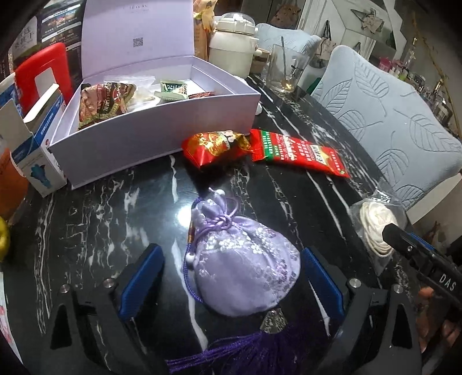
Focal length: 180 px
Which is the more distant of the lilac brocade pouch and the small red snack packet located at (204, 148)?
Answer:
small red snack packet
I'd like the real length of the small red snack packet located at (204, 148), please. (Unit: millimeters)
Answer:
60
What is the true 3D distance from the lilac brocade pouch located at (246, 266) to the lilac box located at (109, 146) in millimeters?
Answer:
147
